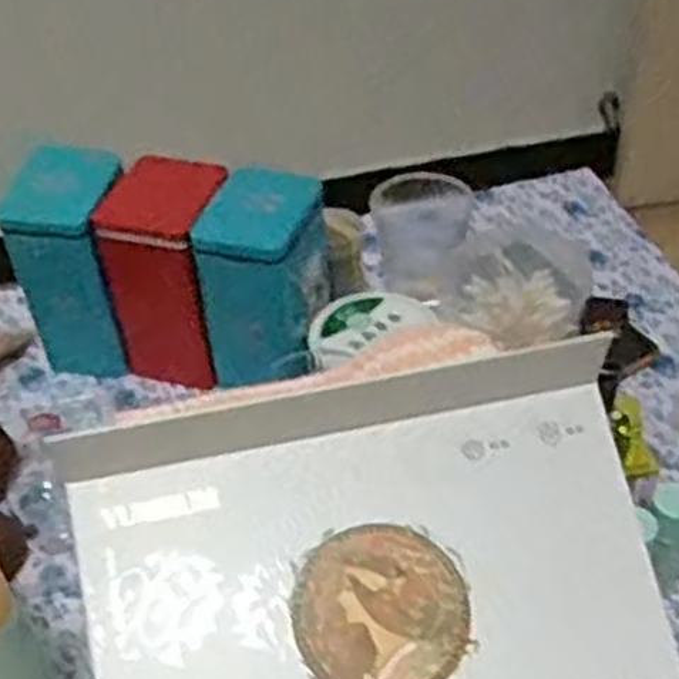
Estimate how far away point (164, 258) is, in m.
0.702
